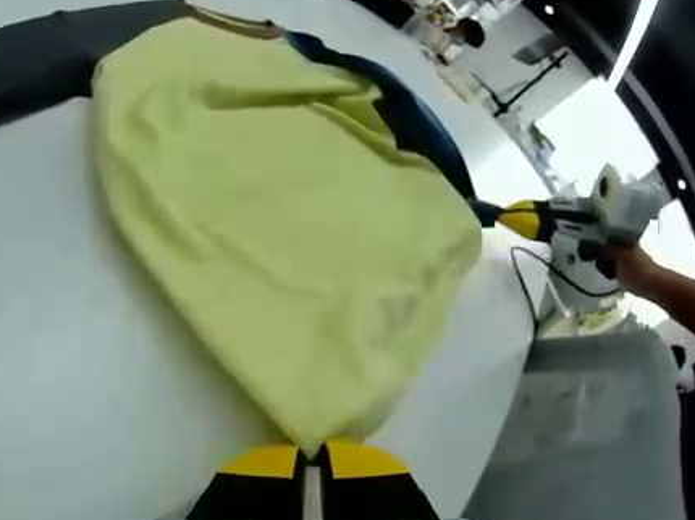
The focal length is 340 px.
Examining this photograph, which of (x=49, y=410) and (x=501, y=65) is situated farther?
(x=501, y=65)

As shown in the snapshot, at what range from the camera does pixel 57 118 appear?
11.9 cm

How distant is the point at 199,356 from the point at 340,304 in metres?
0.075

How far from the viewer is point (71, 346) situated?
0.285 ft

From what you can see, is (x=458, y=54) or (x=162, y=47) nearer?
(x=162, y=47)

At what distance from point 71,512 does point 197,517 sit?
2.21 inches

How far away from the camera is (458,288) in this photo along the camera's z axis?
279 mm

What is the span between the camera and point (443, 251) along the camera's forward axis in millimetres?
270

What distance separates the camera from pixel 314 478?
0.390ft

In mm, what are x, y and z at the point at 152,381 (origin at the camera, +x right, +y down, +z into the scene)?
(-68, 42, 101)

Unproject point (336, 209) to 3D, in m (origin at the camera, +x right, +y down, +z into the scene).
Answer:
(-0.006, -0.032, 0.216)

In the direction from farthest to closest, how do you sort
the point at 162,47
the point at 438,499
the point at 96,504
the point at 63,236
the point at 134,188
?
1. the point at 162,47
2. the point at 438,499
3. the point at 134,188
4. the point at 63,236
5. the point at 96,504

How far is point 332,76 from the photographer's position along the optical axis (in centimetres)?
30.5

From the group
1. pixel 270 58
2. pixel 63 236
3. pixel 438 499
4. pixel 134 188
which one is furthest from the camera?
pixel 270 58

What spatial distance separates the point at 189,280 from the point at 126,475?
7.8 centimetres

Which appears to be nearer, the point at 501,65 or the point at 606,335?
the point at 606,335

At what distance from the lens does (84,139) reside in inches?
4.97

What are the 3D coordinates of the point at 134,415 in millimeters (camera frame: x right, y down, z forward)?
(-71, 52, 91)

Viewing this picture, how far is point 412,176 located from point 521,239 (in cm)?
33.8

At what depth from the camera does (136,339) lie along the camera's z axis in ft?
0.344

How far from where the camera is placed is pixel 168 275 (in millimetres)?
120

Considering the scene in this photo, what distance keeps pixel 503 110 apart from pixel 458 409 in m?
2.305

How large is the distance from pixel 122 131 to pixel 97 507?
159 millimetres
